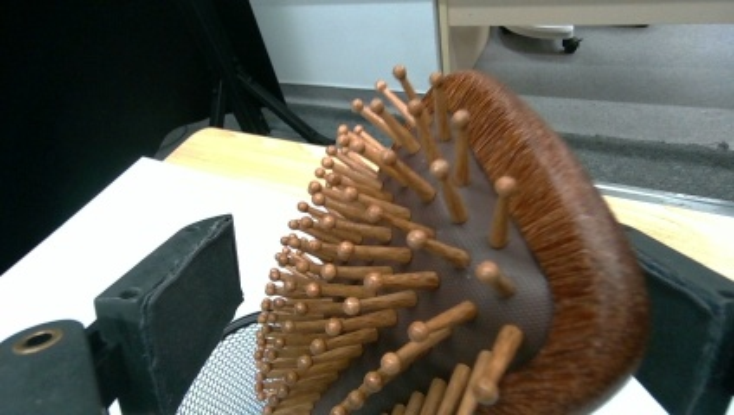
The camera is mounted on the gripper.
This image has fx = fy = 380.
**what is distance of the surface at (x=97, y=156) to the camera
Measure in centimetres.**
123.4 cm

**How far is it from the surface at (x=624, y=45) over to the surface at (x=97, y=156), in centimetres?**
202.0 cm

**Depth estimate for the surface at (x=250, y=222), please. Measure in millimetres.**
369 mm

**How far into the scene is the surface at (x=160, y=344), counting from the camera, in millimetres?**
64 mm

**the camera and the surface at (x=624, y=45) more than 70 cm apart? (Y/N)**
Y

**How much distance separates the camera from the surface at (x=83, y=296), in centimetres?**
34.6 cm

